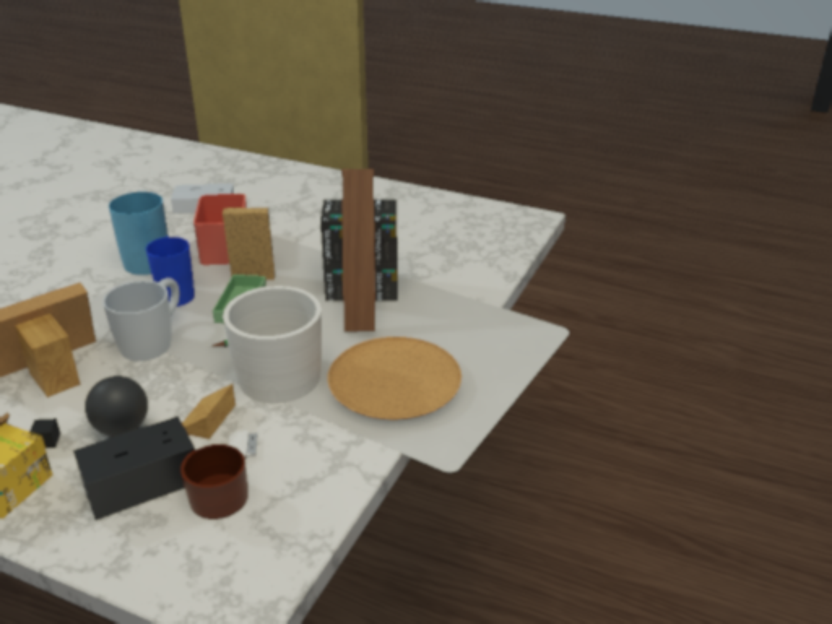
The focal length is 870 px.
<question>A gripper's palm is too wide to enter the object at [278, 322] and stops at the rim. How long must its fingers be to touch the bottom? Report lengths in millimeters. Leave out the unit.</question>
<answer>90</answer>
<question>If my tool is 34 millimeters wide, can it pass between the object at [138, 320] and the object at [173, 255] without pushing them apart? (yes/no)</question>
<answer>no</answer>
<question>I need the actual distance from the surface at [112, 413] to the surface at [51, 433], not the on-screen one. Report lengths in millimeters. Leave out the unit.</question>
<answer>74</answer>
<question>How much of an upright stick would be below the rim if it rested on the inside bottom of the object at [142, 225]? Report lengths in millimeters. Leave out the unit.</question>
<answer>91</answer>
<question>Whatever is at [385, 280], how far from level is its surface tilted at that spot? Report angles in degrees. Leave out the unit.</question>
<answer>90</answer>
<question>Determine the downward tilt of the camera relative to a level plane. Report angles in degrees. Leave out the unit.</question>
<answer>33</answer>
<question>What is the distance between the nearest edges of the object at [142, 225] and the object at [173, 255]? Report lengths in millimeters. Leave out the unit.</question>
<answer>47</answer>
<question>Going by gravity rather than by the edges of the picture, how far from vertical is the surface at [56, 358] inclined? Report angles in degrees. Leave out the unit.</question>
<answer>0</answer>
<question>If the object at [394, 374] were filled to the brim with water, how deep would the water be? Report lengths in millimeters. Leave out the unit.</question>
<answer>9</answer>
